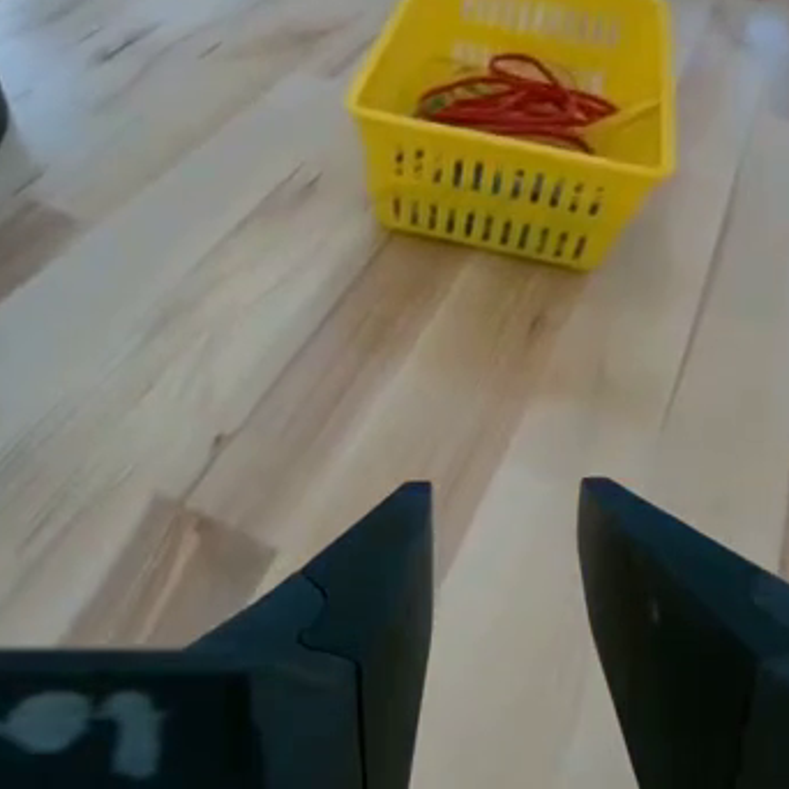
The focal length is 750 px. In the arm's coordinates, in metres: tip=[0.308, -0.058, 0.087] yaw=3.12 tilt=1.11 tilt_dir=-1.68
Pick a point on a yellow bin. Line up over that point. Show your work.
Yellow bin: at (511, 109)
Going straight down, the gripper lands at: (419, 733)
Offset right in the image ≈ 0.030 m
Offset up in the image ≈ 0.252 m
Image right, in the arm's axes = (cos(yaw), sin(yaw)) = (cos(3.12), sin(3.12)) = (-1.000, 0.022)
Image up, in the arm's axes = (-sin(yaw), cos(yaw)) = (-0.022, -1.000)
Move = offset right × image right + offset up × image up = 0.030 × (-1.000, 0.022) + 0.252 × (-0.022, -1.000) = (-0.036, -0.251) m
Target = tip + move = (0.308, -0.058) + (-0.036, -0.251) = (0.272, -0.309) m
Distance to move = √((-0.036)² + (-0.251)²) = 0.254 m
Lined up before moving (within 0.02 m)? 0.254 ≥ 0.02, so no
